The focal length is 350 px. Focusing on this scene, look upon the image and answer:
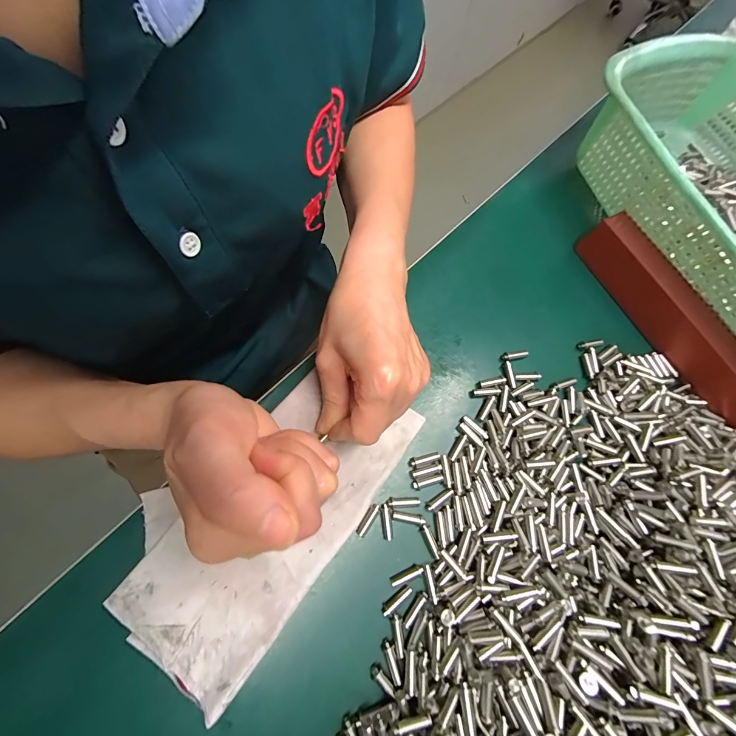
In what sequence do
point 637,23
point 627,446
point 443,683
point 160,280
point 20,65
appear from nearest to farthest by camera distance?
point 20,65 < point 160,280 < point 443,683 < point 627,446 < point 637,23

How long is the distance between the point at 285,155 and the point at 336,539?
211 millimetres

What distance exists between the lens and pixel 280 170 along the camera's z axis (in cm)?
16.5

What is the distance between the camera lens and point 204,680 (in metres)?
0.18

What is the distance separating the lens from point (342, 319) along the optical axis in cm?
20.1

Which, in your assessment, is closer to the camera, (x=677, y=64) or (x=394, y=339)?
(x=394, y=339)

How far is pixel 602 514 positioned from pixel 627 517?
0.01 meters

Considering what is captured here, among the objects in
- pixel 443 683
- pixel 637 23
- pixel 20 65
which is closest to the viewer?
pixel 20 65

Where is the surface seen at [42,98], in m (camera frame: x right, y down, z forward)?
(-0.091, -0.075, 0.097)

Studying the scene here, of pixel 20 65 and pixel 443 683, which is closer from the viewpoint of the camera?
pixel 20 65

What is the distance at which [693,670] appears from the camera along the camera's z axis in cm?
17.8

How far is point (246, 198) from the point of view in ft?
0.54

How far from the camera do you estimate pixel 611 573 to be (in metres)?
0.21

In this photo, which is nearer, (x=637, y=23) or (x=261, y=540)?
(x=261, y=540)

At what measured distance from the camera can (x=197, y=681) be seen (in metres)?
0.18

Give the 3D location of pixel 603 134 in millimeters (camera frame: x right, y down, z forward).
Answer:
(198, -196, 291)

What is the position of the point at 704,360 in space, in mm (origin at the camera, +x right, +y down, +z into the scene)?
(260, -6, 267)

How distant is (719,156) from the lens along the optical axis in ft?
1.21

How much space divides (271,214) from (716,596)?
0.32 m

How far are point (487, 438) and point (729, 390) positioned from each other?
193mm

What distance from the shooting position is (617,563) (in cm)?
21.8

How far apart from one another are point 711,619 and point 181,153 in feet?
1.15
